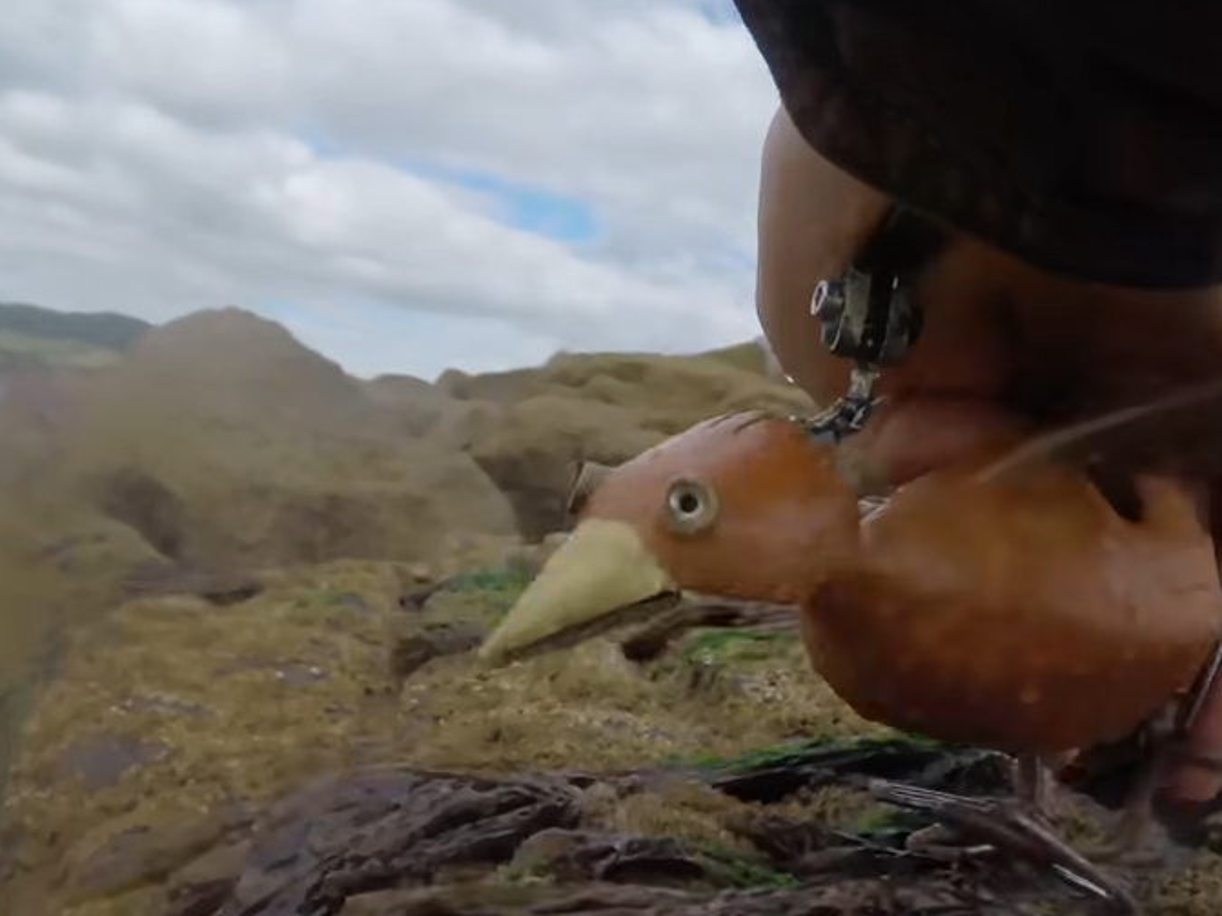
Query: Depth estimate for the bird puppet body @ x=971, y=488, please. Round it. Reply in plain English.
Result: Around 28 centimetres.
